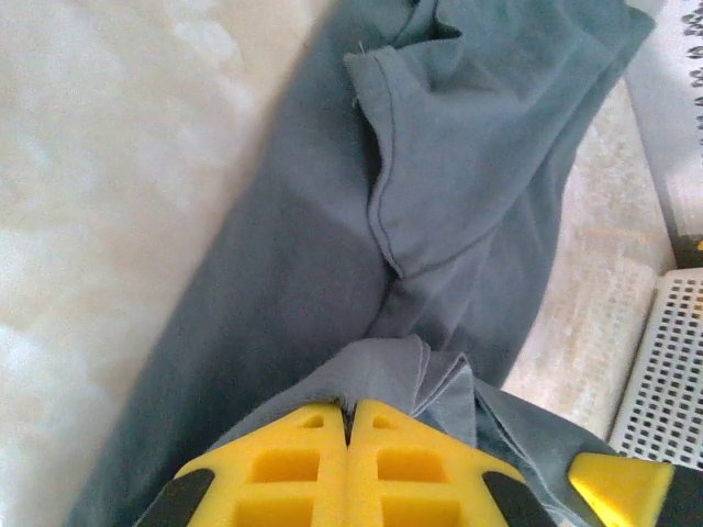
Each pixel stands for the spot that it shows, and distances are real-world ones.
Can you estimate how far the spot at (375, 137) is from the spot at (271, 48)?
2.2 in.

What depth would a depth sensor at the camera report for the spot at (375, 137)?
7.5 in.

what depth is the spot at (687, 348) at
19.2 in.

